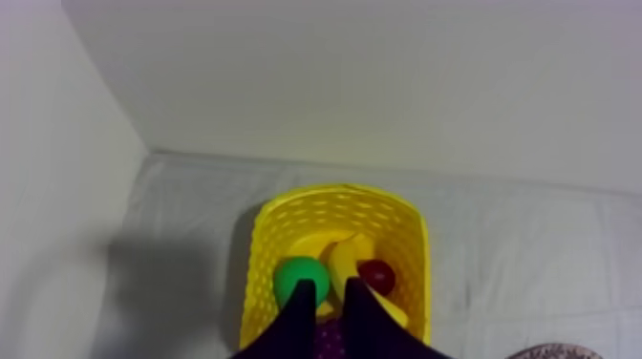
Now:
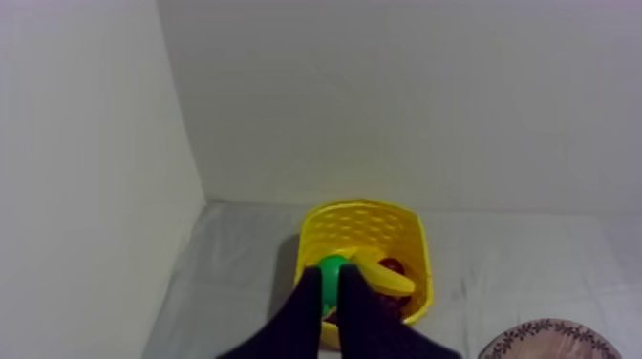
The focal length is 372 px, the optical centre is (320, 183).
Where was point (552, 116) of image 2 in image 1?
[622, 86]
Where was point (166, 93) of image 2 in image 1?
[62, 36]
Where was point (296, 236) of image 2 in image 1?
[257, 207]
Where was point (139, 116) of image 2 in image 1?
[17, 90]
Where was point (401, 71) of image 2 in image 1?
out of view
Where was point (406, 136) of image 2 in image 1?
[416, 85]
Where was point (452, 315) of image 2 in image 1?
[450, 333]
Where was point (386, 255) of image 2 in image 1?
[374, 248]
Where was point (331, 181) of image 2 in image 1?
[304, 133]
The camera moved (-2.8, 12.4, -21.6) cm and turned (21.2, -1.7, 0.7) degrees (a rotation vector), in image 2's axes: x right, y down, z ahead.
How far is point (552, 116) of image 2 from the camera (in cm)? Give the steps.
Match in image 1: (622, 86)
Lens distortion: too large to triangulate
Depth ≈ 57.0 cm
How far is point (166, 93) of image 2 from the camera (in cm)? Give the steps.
Match in image 1: (62, 36)
Lens distortion: too large to triangulate
Depth ≈ 60.6 cm
